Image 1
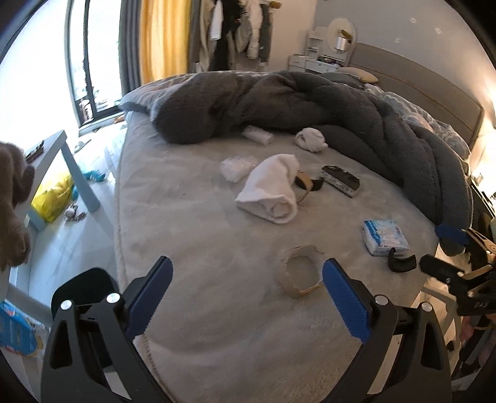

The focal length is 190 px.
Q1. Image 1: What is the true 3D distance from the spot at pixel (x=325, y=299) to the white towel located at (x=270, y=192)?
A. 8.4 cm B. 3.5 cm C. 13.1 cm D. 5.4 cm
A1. C

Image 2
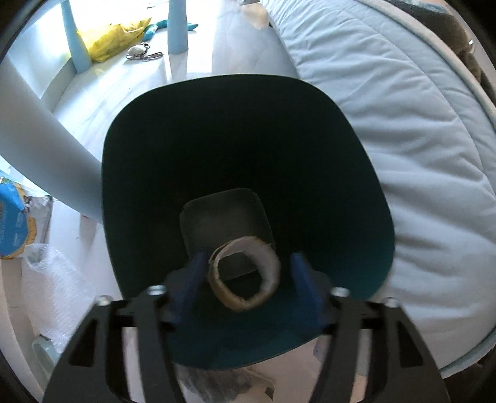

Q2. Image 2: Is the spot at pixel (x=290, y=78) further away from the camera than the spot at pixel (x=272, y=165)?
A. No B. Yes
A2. A

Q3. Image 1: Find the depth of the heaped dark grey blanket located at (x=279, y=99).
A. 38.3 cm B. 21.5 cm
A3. A

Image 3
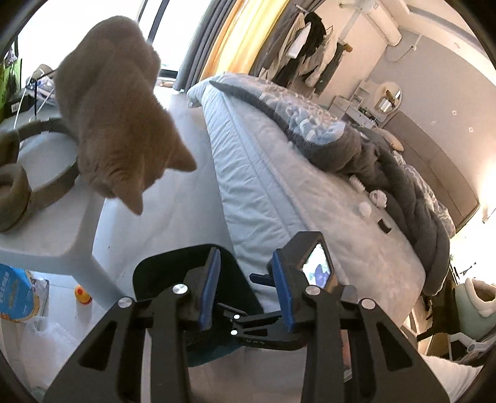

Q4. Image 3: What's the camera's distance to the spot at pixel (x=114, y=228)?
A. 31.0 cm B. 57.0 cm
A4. B

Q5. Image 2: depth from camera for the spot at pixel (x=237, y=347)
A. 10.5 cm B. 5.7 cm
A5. A

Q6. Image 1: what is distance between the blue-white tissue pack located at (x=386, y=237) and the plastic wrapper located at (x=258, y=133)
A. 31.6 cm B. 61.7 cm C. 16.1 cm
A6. A

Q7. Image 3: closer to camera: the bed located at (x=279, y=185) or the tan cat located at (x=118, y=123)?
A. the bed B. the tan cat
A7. B

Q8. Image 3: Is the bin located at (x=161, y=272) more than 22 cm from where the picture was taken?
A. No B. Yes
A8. B

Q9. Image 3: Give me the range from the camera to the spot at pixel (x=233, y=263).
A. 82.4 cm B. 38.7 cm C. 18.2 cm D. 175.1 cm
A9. B

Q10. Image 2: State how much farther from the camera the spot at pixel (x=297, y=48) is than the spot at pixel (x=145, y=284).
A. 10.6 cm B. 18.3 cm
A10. B

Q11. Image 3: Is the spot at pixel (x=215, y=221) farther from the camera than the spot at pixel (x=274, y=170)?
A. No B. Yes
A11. B

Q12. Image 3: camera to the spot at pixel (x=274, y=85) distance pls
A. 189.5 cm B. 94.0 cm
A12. B

